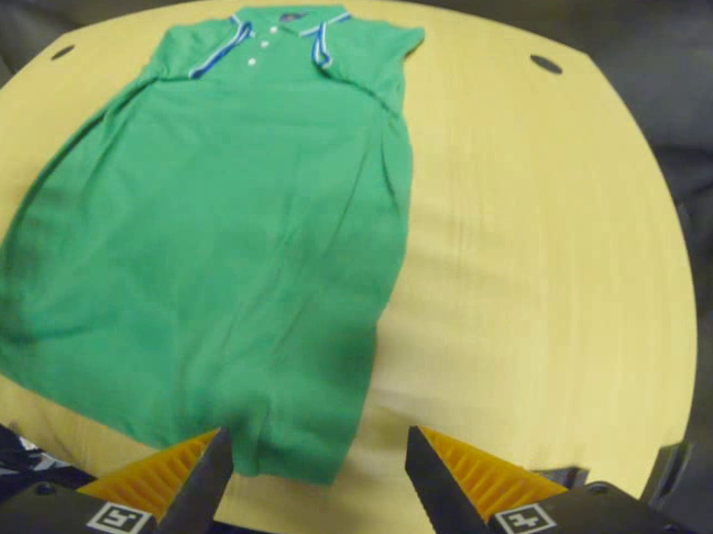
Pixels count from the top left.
Depth estimate for the round wooden table at (550,254), please. Measure in mm. A rough figure will do. Answer in JSON.
Answer:
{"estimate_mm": 253}
Check whether the distance from the camera to the surface at (243,147) exceeds 100 millimeters. Answer in JSON.
Answer:
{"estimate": true}
Let me know the depth of the surface at (406,49). Measure in mm. A rough figure will do. Answer in JSON.
Answer:
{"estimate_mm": 347}
distance camera the surface at (29,347)
Measure in mm. A rough figure will do. Answer in JSON.
Answer:
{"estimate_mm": 178}
Camera distance of the surface at (438,385)? Measure in mm. A rough figure will do. Answer in JSON.
Answer:
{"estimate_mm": 207}
Camera distance of the surface at (443,184)? Measure in mm. A rough figure will do. Answer in JSON.
Answer:
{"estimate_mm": 270}
